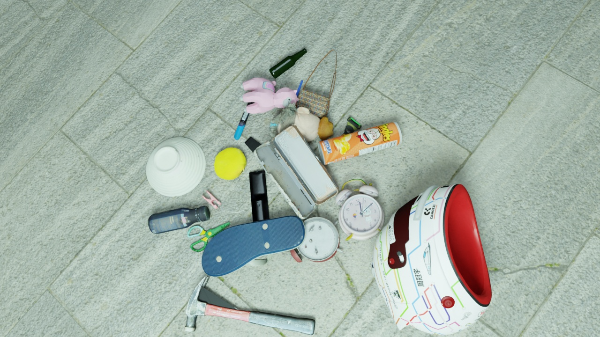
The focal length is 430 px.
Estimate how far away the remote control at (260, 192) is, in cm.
116.0
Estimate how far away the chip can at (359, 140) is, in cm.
113.0
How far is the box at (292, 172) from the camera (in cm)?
109.0
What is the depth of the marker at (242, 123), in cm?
123.2
